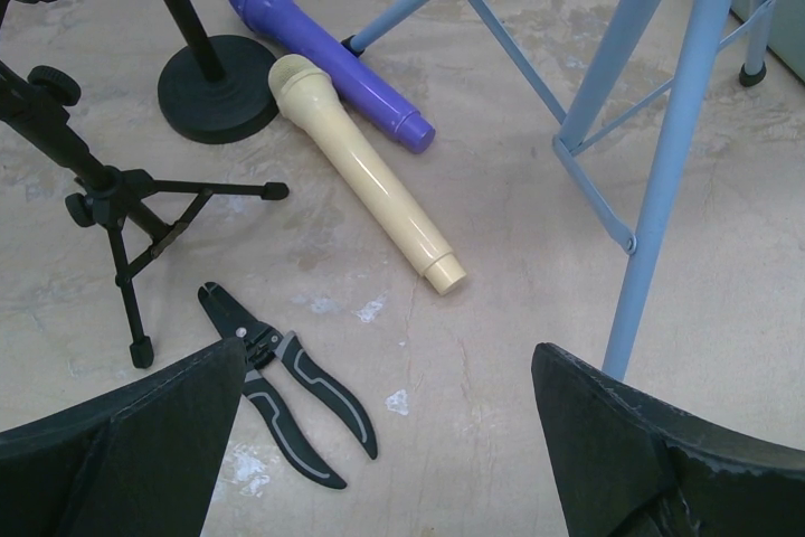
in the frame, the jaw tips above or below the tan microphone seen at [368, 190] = below
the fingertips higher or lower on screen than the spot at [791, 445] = higher
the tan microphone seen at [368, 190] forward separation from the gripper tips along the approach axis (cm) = 20.8
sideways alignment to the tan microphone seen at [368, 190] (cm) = 2.6 to the left
